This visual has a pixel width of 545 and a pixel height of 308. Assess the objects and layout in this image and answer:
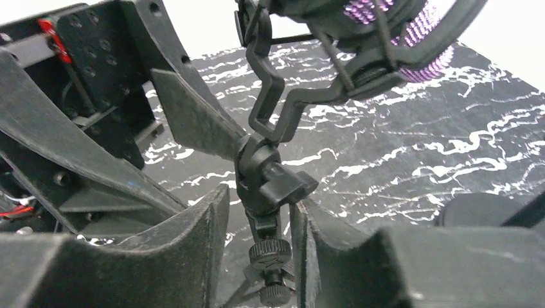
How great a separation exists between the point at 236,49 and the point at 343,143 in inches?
13.24

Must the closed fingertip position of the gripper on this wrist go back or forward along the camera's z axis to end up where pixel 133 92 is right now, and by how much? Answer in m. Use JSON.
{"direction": "forward", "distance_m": 0.025}

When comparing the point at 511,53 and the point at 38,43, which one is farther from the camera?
the point at 511,53

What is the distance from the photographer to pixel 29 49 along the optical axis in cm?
12.3

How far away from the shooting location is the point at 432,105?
43.4 cm

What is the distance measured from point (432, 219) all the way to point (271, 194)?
244 mm

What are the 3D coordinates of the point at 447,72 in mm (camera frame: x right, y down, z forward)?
(311, -151, 491)

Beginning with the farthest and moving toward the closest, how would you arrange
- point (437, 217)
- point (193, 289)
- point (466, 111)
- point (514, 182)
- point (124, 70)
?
1. point (466, 111)
2. point (514, 182)
3. point (437, 217)
4. point (124, 70)
5. point (193, 289)

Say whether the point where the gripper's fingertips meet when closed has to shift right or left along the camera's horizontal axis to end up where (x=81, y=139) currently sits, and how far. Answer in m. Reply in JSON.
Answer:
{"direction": "left", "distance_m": 0.076}

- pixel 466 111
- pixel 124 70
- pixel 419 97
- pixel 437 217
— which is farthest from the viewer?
pixel 419 97

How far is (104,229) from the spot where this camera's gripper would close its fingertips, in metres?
0.089

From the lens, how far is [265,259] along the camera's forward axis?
187 millimetres

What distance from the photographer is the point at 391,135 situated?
1.304ft

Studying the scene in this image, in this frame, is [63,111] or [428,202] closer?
[63,111]

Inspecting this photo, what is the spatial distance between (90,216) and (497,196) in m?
0.381

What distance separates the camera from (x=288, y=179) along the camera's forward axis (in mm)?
150

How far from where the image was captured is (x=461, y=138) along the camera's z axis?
15.19 inches

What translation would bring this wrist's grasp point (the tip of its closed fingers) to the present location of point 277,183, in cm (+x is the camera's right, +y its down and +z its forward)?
(1.0, -0.3, 0.1)

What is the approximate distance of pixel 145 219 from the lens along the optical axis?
0.486 ft

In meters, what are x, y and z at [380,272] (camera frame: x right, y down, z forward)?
(0.015, 0.016, 0.038)

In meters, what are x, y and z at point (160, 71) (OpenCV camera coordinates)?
(-0.068, -0.052, 0.168)

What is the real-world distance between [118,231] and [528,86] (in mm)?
604

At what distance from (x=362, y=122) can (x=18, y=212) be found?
1.538ft

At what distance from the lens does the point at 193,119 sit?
182 mm

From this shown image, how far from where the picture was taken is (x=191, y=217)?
0.095 m

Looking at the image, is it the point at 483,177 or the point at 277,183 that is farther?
the point at 483,177

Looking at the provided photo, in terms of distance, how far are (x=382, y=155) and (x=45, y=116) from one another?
355mm
